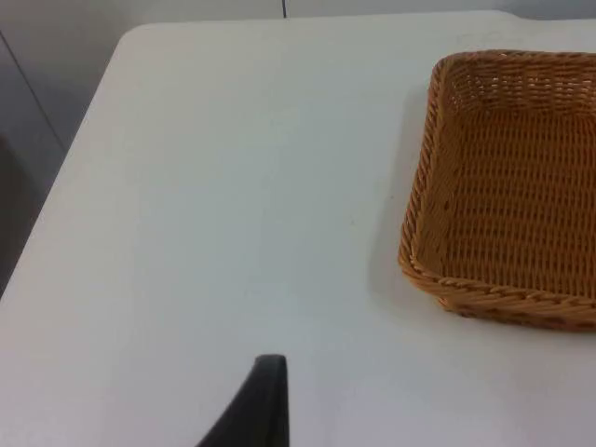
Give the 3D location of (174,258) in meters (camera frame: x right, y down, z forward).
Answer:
(-0.113, 0.022, 0.510)

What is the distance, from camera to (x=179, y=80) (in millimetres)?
693

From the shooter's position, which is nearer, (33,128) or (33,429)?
(33,429)

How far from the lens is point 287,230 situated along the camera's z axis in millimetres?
524

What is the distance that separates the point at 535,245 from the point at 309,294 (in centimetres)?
19.4

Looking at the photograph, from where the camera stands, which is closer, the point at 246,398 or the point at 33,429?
the point at 246,398

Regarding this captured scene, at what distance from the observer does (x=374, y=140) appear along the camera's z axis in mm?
596

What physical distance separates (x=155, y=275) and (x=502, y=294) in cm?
28.5

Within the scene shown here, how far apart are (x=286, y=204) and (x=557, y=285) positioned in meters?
0.244

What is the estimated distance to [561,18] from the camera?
758 millimetres

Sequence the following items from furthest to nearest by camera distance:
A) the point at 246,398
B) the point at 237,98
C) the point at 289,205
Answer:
1. the point at 237,98
2. the point at 289,205
3. the point at 246,398

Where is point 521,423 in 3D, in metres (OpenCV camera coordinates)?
(0.151, 0.130, 0.396)

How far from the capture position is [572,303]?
396 mm

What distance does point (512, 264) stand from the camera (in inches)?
18.49

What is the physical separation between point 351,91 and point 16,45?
495 mm

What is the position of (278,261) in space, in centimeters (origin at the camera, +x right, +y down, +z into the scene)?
(-2.0, 2.4, 50.1)

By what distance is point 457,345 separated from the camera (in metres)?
0.437

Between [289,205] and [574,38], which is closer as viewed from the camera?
[289,205]

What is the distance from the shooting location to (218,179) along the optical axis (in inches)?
22.62

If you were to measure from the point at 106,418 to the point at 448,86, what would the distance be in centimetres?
42.8

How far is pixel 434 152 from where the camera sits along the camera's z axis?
0.506 metres

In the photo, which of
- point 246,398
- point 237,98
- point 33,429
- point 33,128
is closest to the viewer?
point 246,398

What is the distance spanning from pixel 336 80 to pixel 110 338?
0.389 metres
